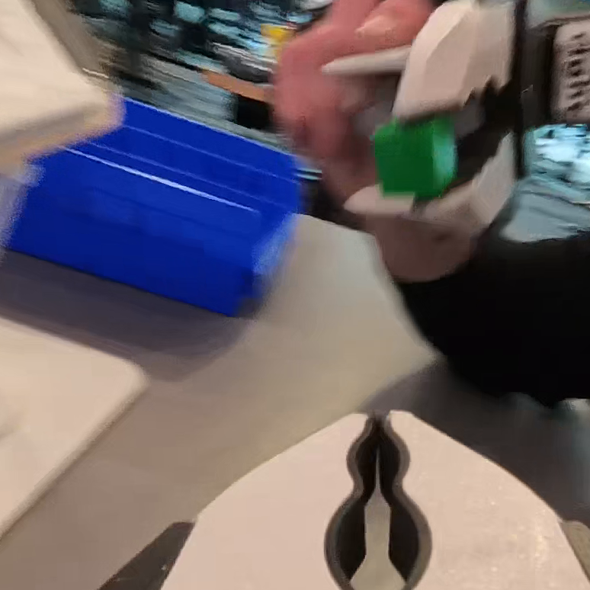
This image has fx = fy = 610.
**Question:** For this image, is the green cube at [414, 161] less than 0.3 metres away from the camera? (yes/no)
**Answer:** Yes.

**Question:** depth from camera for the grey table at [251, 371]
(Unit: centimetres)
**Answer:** 50.6 centimetres.

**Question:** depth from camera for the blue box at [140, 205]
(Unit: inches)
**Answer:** 21.6 inches.

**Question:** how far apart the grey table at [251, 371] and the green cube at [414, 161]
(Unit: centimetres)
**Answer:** 32.5 centimetres.

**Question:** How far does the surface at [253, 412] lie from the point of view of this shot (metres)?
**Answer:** 0.457 metres.

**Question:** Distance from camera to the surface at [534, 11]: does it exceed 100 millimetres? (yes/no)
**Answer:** Yes.

